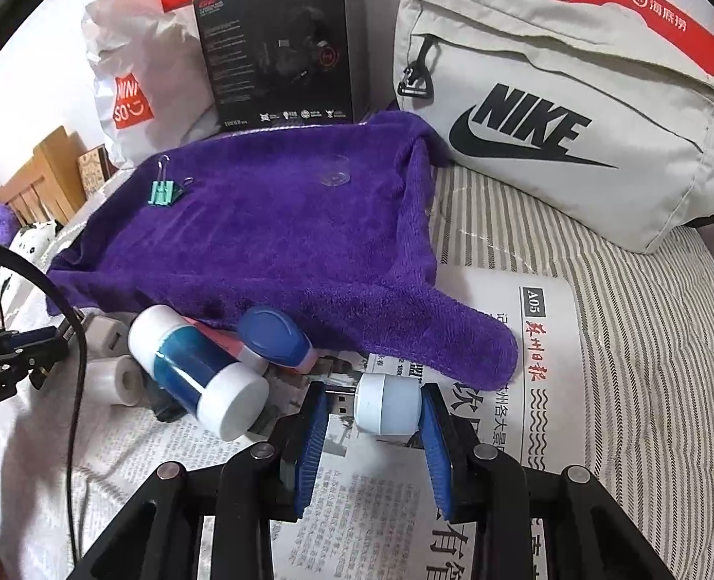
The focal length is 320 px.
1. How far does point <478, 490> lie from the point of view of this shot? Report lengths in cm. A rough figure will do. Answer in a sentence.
Its depth is about 6 centimeters.
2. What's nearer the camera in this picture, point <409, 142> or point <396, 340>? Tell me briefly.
Looks like point <396, 340>.
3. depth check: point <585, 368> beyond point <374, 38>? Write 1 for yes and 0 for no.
0
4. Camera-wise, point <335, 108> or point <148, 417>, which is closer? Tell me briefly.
Point <148, 417>, I think.
